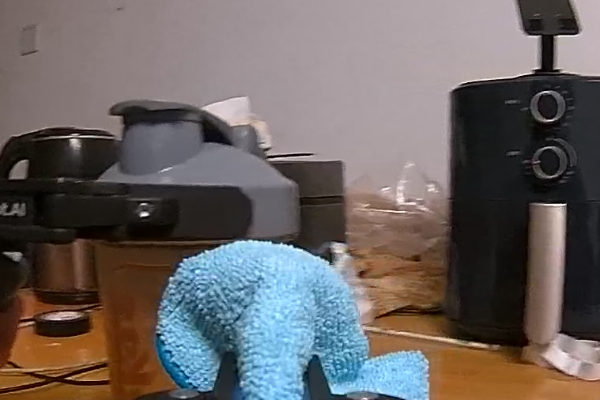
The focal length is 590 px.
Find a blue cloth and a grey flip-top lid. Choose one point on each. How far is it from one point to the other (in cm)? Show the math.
Blue cloth: at (269, 303), depth ≈ 12.6 cm
Grey flip-top lid: at (172, 143), depth ≈ 22.8 cm
Difference in the image plane ≈ 6.2 cm
Depth difference = 22.8 - 12.6 = 10.2 cm
Distance = sqrt(difference in the image plane^2 + depth difference^2) = sqrt(6.2^2 + 10.2^2) = 11.9 cm
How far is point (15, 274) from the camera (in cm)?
24.2
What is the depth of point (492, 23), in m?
1.00
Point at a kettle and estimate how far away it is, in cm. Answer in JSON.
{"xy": [80, 153], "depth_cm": 87.2}
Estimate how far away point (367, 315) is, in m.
0.73
